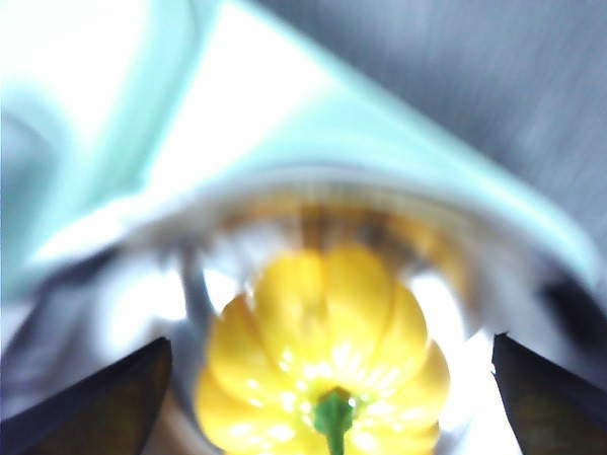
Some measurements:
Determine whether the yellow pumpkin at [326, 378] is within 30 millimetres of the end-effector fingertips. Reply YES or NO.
YES
